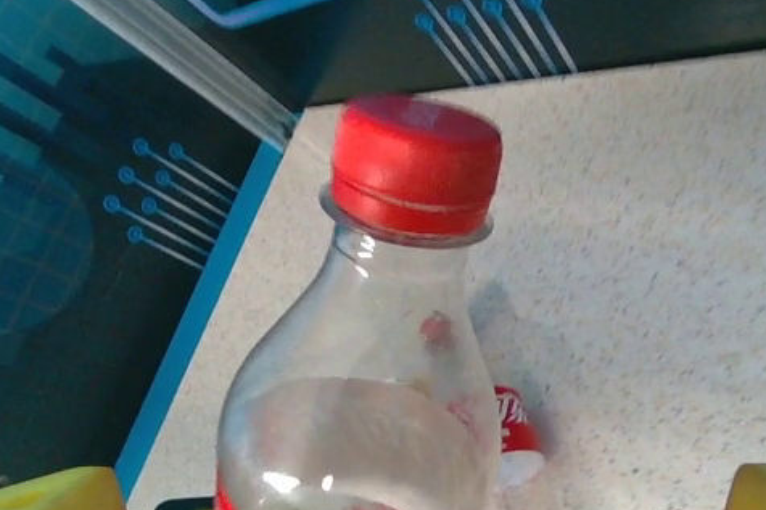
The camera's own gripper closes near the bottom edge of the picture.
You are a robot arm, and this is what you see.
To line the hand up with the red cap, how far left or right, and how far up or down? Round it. Shift it 0 cm to the left and 4 cm up.
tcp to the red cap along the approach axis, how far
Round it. About 3 cm.
